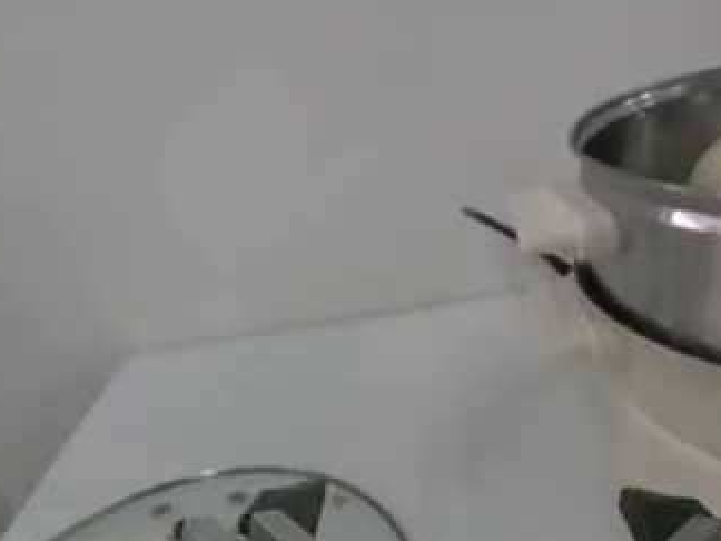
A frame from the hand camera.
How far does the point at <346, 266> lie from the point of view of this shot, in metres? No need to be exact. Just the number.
0.70

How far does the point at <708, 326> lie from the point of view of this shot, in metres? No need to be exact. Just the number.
0.27

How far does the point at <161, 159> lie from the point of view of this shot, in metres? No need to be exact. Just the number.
0.67

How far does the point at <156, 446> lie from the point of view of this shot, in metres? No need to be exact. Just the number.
0.57

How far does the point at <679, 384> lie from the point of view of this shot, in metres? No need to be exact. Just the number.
0.29

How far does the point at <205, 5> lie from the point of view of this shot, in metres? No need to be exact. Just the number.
0.62

